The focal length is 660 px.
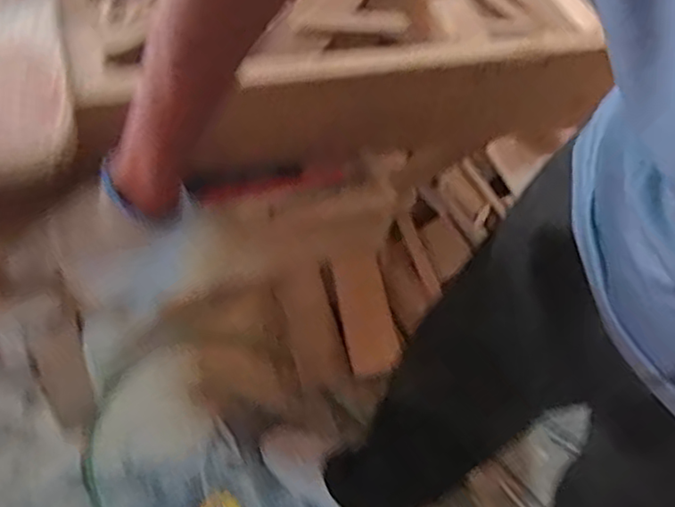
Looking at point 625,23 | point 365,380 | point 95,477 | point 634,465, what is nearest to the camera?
point 625,23

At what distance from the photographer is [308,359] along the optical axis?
1.173m

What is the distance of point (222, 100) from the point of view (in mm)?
458

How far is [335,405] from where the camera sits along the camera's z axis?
1.155 m

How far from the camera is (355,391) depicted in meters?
1.163

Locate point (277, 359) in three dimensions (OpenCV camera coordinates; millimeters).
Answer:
(-106, 184, 1165)

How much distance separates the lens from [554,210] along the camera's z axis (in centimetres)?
56.2

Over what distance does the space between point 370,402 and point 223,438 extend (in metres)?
0.257

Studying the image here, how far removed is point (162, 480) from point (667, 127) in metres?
0.982

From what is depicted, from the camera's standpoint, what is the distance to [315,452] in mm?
1127

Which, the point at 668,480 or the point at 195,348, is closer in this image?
the point at 668,480

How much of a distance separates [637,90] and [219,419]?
95.5cm

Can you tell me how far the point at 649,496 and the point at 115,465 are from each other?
0.796 m

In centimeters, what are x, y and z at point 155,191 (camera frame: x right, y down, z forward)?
(-13.2, -4.5, 47.1)

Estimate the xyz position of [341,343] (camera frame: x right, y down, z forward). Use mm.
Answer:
(7, 157, 1179)

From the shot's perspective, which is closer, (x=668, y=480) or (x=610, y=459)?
(x=668, y=480)

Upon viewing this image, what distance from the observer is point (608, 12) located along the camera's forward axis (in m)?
0.294

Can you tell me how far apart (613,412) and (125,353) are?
2.507 feet

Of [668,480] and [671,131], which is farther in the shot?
[668,480]

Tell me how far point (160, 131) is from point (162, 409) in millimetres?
754

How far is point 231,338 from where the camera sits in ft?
3.778

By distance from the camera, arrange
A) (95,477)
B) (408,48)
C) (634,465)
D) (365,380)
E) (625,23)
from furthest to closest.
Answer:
(365,380)
(95,477)
(408,48)
(634,465)
(625,23)

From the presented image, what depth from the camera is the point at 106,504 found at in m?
1.034
